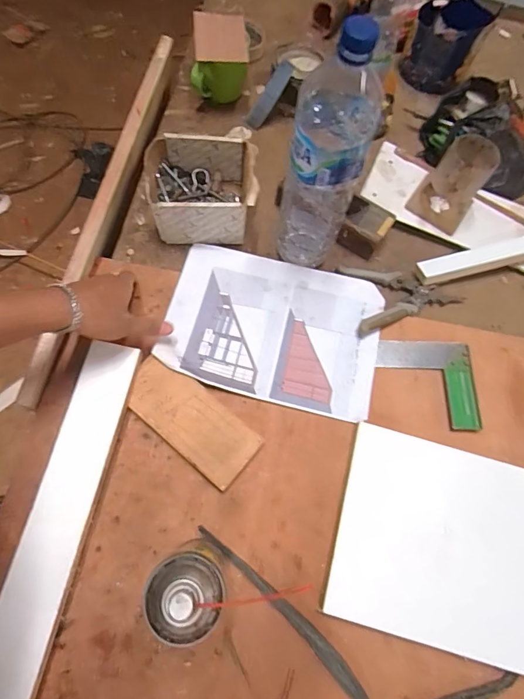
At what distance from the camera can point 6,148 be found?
1546 millimetres

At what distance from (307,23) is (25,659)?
43.70 inches

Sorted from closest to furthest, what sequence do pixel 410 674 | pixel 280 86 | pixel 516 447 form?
pixel 410 674, pixel 516 447, pixel 280 86

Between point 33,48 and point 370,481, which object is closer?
point 370,481

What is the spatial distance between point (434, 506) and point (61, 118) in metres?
1.86

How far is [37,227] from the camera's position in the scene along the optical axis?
151.3cm

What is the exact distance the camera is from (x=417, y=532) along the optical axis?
0.49 meters

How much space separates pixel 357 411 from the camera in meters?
0.54

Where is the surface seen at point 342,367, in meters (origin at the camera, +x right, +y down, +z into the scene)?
(0.110, 0.025, 0.562)

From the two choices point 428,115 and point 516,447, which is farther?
point 428,115

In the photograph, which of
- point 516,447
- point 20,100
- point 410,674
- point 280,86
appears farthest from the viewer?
point 20,100

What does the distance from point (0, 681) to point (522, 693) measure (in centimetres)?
53.8

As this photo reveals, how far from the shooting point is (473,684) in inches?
16.96

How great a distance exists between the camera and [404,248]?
0.64m

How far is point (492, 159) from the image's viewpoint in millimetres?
577

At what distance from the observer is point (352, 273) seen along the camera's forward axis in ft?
2.04

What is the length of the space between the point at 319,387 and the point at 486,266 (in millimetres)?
317

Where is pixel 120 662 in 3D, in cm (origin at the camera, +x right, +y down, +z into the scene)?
(-14.8, 32.9, 42.9)

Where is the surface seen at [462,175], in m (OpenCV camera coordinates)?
(0.282, -0.245, 0.577)

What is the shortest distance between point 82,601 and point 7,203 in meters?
1.51

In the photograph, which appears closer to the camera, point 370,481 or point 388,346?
point 370,481

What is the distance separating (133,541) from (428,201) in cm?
65.1

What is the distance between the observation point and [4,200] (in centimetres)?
149.0
